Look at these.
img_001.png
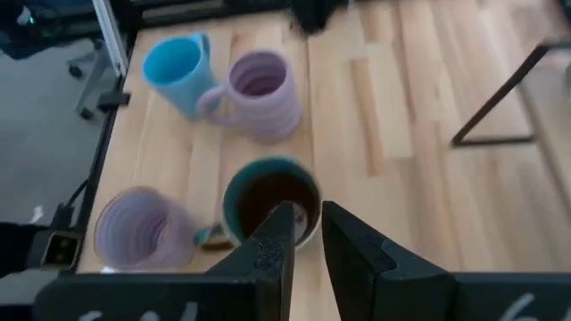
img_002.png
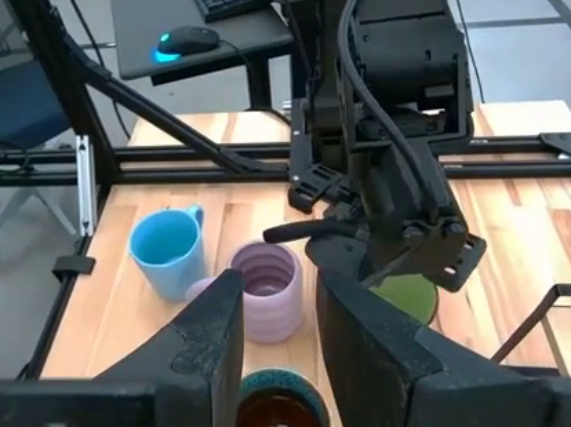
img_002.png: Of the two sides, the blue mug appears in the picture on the left.
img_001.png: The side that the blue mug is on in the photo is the left.
